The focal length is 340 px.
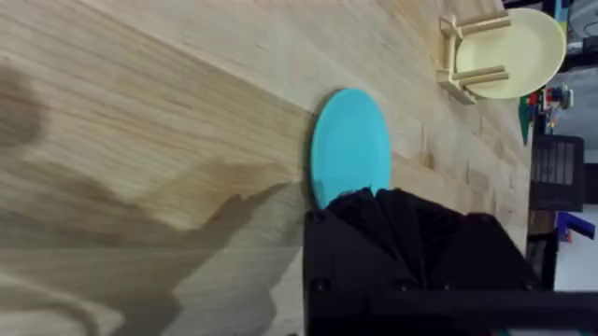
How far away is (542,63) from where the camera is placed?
15.64 inches

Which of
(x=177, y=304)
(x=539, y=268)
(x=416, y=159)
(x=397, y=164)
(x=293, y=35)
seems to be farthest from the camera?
(x=539, y=268)

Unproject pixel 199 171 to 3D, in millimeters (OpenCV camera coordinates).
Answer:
(-47, 0, 166)

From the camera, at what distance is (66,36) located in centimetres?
12.3

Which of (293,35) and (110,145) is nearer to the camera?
(110,145)

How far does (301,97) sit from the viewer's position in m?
0.224

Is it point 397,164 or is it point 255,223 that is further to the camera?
point 397,164

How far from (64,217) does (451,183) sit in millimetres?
469

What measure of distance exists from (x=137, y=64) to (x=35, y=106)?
0.041 metres

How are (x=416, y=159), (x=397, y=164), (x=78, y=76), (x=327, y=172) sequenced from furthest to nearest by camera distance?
(x=416, y=159) → (x=397, y=164) → (x=327, y=172) → (x=78, y=76)

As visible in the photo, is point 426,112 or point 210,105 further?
point 426,112

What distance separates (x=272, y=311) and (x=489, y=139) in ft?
2.006

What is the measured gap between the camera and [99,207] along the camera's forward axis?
0.434 feet

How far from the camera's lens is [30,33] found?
0.376 ft

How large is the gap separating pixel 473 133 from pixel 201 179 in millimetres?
527

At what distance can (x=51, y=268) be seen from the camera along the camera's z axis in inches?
4.74

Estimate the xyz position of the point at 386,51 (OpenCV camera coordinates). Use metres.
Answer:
(0.084, -0.111, 0.316)

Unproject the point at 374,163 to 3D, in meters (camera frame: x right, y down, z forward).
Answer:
(0.067, -0.007, 0.291)

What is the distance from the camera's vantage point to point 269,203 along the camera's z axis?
0.204 m

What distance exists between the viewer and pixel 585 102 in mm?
2580

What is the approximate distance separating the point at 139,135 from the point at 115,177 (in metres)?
0.020

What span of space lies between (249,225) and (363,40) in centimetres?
18.7

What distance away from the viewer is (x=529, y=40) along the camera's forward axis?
0.407 m
